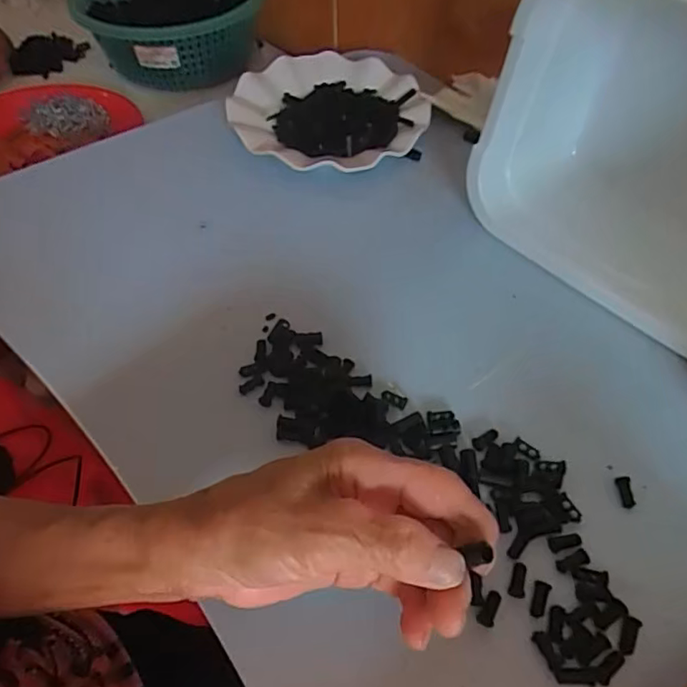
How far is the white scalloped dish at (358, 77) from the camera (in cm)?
52.8
